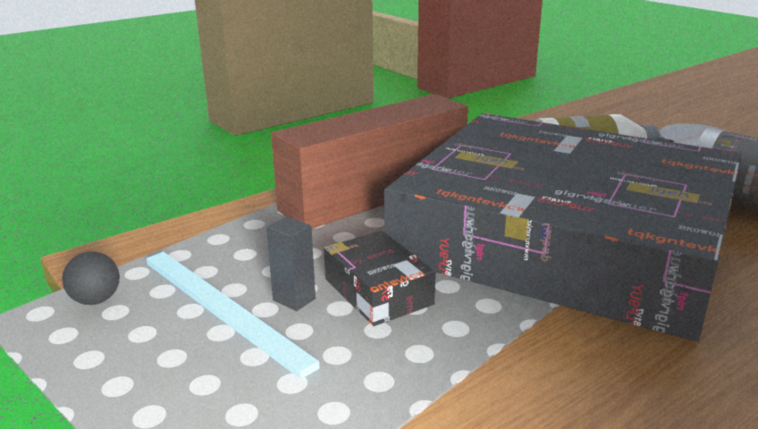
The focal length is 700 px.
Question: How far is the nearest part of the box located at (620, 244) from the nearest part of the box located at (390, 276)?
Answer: Approximately 0.005 m

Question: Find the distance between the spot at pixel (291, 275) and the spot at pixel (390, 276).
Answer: Approximately 0.071 m

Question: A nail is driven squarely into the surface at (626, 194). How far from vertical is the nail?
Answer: Approximately 0 deg

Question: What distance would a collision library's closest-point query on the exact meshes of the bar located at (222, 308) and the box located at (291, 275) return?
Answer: Approximately 0.025 m

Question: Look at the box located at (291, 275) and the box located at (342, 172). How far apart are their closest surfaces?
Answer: Approximately 0.095 m

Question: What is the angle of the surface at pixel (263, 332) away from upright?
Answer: Approximately 90 deg

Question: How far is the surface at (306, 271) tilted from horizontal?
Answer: Approximately 90 deg

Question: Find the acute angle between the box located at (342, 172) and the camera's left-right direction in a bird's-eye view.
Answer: Approximately 36 deg

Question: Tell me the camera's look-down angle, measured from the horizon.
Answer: Approximately 27 deg

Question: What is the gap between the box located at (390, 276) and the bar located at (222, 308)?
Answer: Approximately 0.056 m

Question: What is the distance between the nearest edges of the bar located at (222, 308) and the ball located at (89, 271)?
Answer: Approximately 0.036 m

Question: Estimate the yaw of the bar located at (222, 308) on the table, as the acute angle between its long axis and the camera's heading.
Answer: Approximately 44 deg

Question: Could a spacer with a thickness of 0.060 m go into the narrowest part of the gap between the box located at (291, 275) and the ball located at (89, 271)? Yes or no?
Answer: Yes

